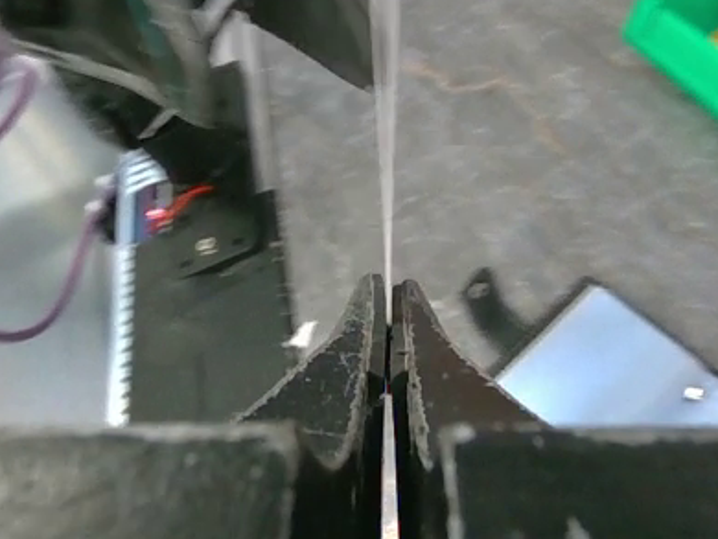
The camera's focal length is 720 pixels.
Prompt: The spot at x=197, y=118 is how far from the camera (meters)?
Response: 0.141

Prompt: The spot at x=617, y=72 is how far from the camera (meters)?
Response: 0.431

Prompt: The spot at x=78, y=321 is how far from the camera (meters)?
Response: 0.518

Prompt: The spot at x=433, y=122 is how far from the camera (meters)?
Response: 0.475

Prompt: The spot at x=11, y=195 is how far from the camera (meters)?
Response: 0.635

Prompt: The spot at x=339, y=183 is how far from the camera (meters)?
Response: 0.483

